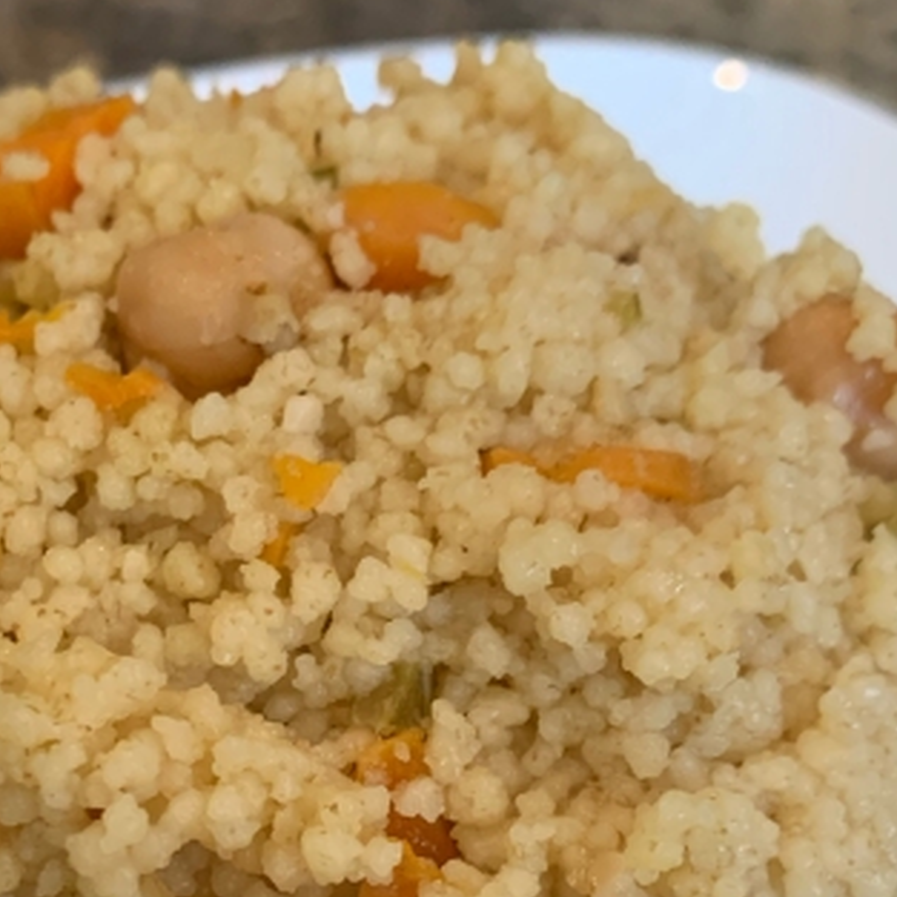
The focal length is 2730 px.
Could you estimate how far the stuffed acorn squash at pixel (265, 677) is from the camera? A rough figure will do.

Around 18 centimetres.

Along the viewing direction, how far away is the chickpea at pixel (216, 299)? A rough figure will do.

About 19 centimetres.

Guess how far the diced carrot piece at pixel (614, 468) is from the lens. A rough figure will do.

19 centimetres.

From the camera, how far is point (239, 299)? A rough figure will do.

19 centimetres or so.

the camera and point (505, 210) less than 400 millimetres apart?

Yes

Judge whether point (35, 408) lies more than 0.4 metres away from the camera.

No

